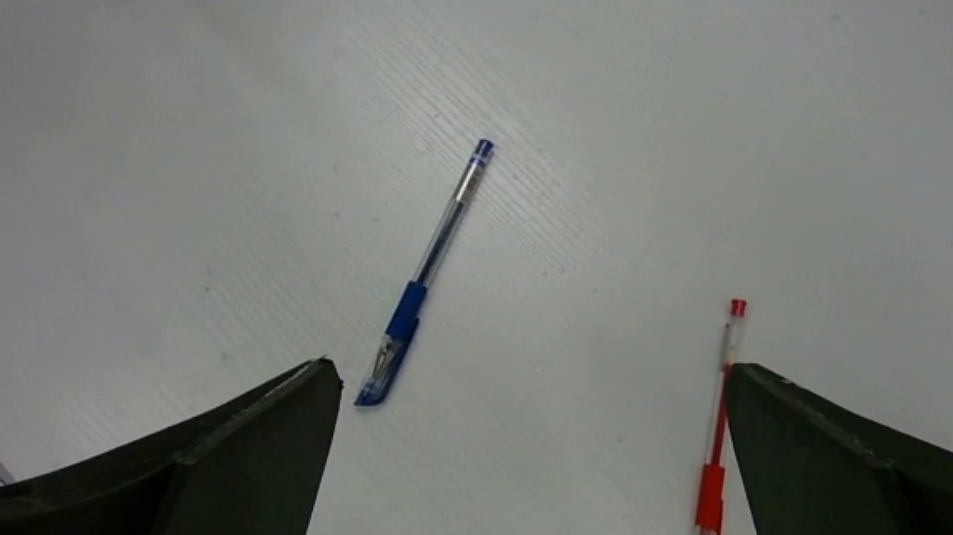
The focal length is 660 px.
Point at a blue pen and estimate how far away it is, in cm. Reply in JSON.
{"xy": [402, 329], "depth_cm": 31.8}
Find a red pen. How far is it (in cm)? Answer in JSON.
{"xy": [712, 479], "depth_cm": 31.2}
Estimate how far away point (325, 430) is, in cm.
14.4
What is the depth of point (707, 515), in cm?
30.8
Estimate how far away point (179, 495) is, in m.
0.08
